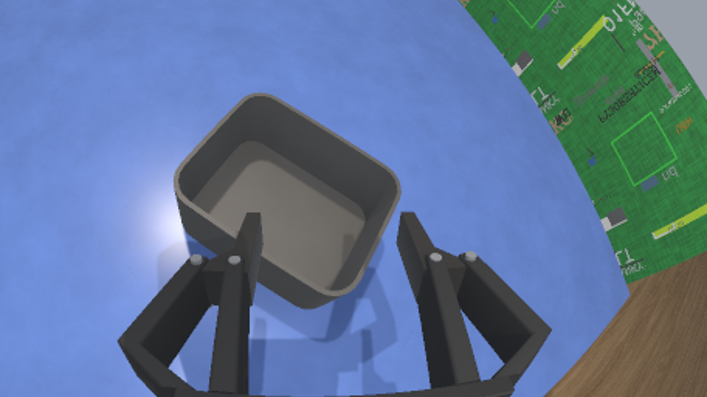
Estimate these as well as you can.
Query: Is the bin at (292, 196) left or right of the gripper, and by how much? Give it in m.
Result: My estimate is 0.023 m to the left.
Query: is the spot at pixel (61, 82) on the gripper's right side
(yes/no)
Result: No
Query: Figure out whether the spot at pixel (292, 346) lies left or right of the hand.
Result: Should be left.
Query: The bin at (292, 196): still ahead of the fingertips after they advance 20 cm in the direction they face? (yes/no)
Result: No
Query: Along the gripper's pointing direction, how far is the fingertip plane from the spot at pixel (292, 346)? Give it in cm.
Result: Looks like 1.5 cm.
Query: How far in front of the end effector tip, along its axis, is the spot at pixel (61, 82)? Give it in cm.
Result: 14.9 cm in the pointing direction.
